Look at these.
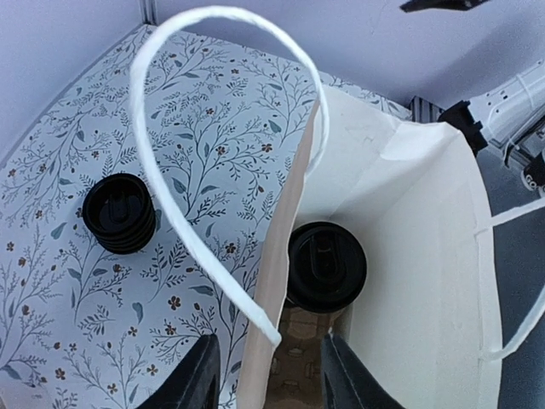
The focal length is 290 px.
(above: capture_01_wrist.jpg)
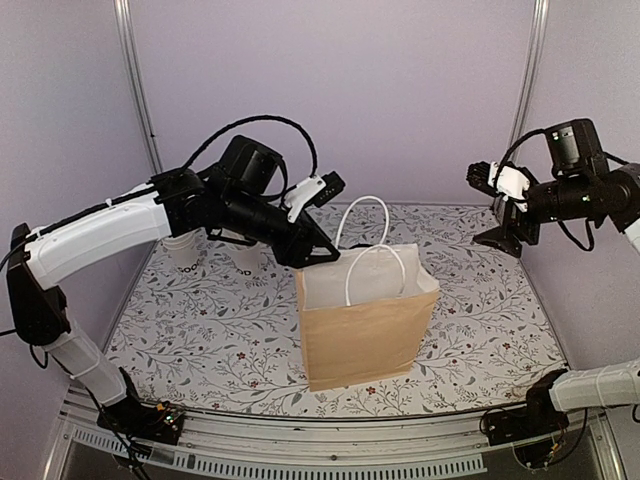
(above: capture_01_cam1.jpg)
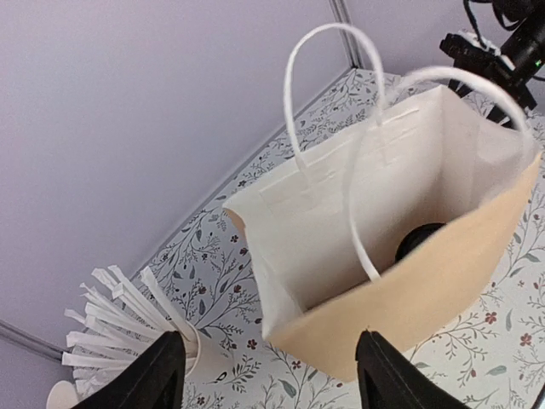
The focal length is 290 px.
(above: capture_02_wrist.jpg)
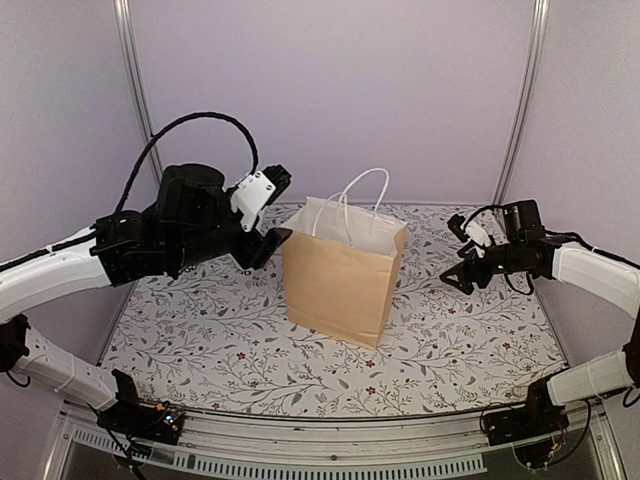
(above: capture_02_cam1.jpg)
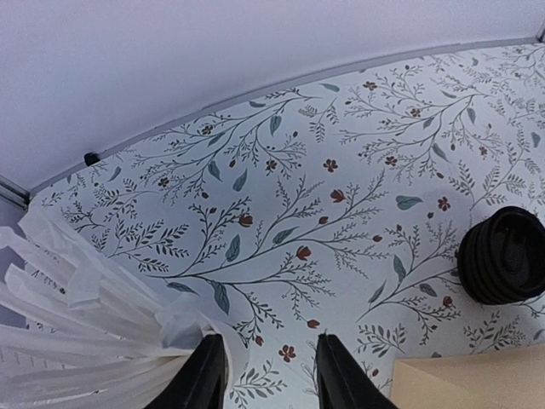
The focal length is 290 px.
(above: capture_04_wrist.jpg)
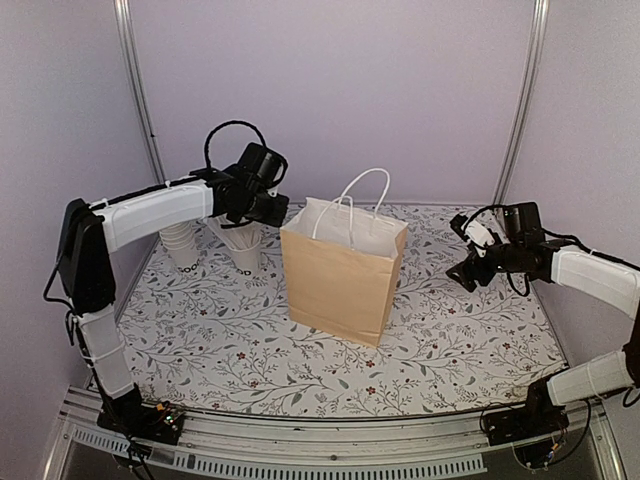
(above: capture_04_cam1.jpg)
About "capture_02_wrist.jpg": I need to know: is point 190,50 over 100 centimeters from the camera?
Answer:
No.
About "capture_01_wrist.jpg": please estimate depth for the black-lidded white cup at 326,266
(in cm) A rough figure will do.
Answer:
Somewhere near 26 centimeters.
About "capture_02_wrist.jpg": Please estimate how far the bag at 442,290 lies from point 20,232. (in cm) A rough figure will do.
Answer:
~66 centimeters
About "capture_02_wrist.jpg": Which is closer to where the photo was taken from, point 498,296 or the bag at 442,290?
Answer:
Closer: the bag at 442,290
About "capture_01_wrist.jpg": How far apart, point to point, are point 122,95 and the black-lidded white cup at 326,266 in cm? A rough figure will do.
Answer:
49 centimeters or so.
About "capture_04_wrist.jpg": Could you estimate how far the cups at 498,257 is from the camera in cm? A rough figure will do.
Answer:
21 centimeters or so.
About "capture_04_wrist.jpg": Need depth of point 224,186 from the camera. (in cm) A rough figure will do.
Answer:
The depth is 35 centimeters.
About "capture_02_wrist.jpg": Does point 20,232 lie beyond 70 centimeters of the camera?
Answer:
No.
